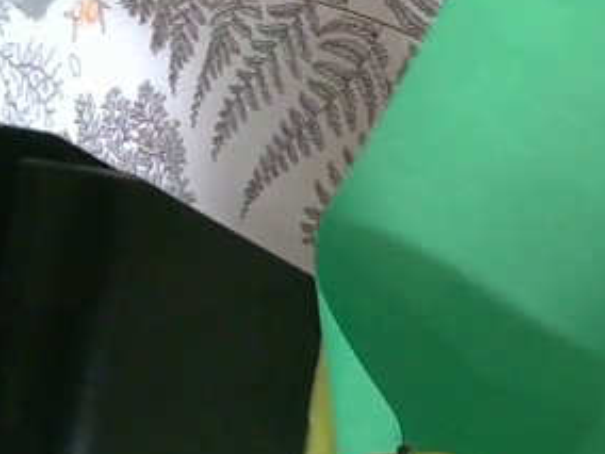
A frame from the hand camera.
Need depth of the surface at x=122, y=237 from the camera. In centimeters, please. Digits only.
11.1
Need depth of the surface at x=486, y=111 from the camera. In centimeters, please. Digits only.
14.3
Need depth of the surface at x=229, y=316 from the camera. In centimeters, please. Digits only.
11.7
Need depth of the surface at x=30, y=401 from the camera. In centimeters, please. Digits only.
11.3
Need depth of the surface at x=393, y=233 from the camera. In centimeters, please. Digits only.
15.5
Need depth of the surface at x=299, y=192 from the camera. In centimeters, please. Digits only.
18.3
